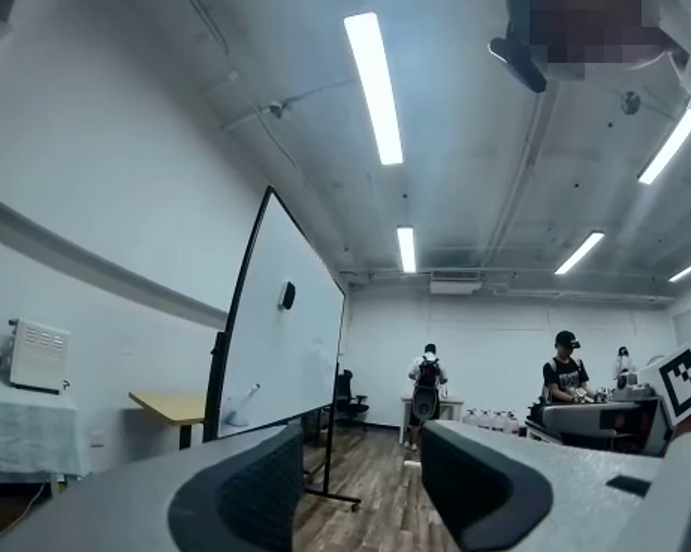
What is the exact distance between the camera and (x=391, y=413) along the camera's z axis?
12.770 feet

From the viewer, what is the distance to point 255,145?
2.305 meters

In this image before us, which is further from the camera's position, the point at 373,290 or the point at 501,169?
the point at 373,290

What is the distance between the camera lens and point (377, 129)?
171.8cm

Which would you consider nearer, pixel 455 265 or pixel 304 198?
pixel 304 198

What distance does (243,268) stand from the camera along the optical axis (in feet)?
2.392

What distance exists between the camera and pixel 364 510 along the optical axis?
1175mm

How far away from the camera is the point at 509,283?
3868mm

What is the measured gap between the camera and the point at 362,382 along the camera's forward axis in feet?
14.241

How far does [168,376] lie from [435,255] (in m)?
4.422

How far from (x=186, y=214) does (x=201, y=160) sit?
524mm

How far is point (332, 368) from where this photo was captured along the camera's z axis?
5.308 feet

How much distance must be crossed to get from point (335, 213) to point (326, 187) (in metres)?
0.515

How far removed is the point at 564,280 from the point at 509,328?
5.905 ft

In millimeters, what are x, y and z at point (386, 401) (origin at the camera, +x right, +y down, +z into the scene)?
(809, 2509, 4027)

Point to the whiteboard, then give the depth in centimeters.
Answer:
(284, 325), 97.5 centimeters

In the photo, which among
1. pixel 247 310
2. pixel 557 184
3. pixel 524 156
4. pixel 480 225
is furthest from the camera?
pixel 480 225

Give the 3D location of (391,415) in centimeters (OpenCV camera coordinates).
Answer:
(88.5, 274.4, 387.8)
